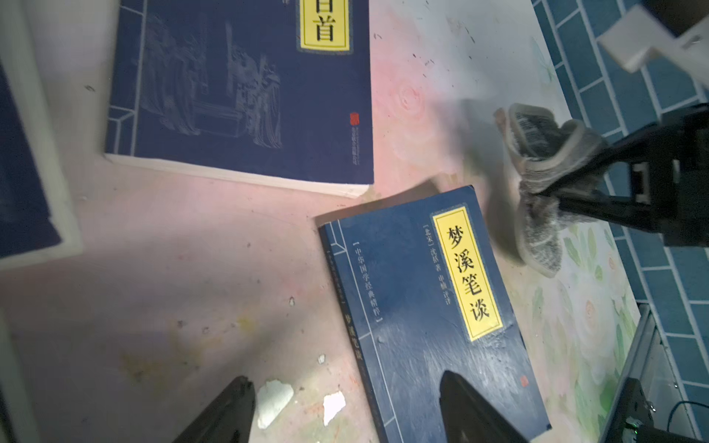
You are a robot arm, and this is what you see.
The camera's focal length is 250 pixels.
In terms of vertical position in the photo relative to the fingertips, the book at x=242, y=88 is further up.
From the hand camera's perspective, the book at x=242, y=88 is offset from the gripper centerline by 0.094 metres up.
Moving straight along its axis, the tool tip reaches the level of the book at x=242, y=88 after 0.091 metres.
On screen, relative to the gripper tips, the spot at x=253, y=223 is higher.
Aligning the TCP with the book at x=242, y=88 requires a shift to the left.
